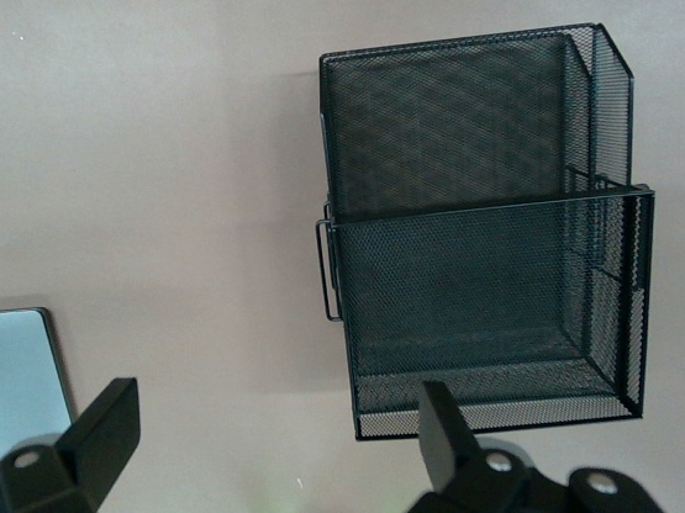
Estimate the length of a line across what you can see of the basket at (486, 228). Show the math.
Physical span ≈ 36.8 cm
Opposite edges: (468, 39), (505, 428)
Span in pixels = √((505 − 468)² + (428 − 39)²) = 391 px
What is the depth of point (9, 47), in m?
0.502
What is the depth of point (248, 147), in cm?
51.6
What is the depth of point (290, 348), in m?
0.572
